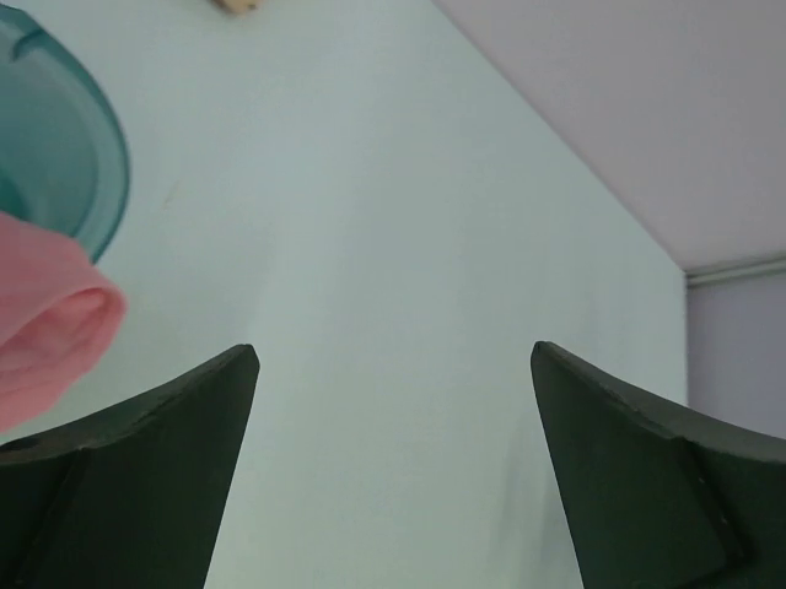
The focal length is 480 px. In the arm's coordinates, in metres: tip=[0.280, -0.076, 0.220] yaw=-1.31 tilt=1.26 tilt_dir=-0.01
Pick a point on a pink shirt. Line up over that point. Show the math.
Pink shirt: pixel (48, 333)
Where the gripper would land: (181, 389)
Offset right in the picture ≈ -0.081 m
Offset up in the picture ≈ 0.012 m
Picture right, in the arm's axes = (cos(yaw), sin(yaw)) = (cos(-1.31), sin(-1.31)) = (0.258, -0.966)
Picture up, in the arm's axes = (-sin(yaw), cos(yaw)) = (0.966, 0.258)
Move = offset right · picture right + offset up · picture up = -0.081 · (0.258, -0.966) + 0.012 · (0.966, 0.258) = (-0.009, 0.081) m
Goal = tip + move = (0.280, -0.076) + (-0.009, 0.081) = (0.271, 0.005) m
Length of the move = √((-0.009)² + 0.081²) = 0.081 m
Lined up before moving (within 0.02 m)? 0.081 ≥ 0.02, so no
